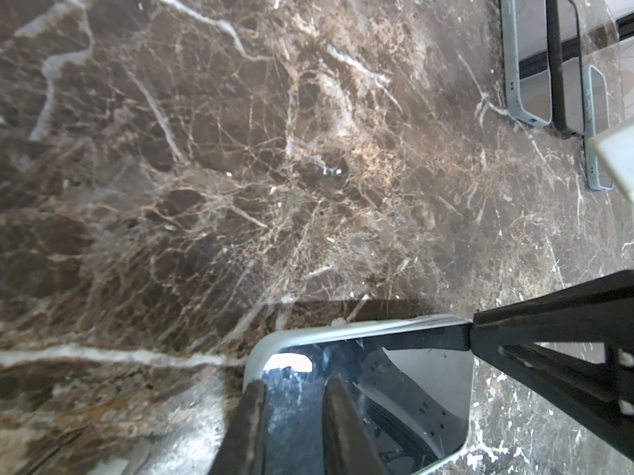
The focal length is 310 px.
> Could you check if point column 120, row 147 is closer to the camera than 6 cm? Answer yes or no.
No
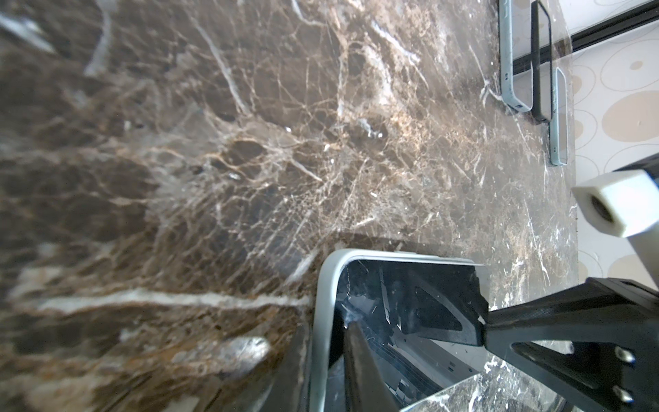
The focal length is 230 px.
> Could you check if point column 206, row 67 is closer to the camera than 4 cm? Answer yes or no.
No
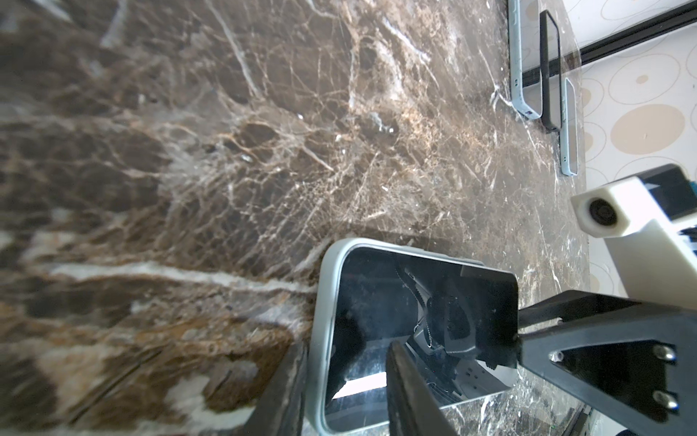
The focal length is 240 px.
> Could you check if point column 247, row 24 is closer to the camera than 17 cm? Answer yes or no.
Yes
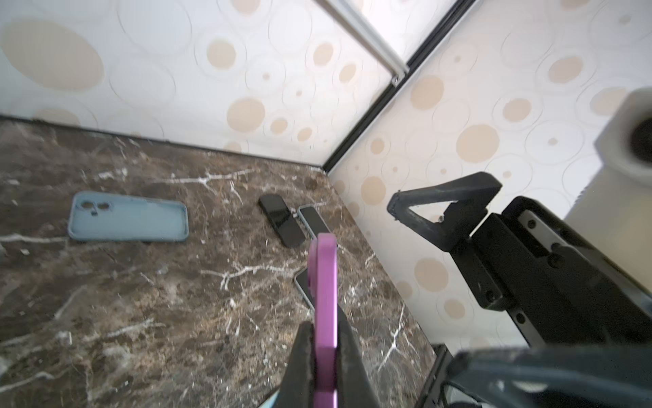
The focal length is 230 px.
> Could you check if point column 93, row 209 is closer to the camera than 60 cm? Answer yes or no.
Yes
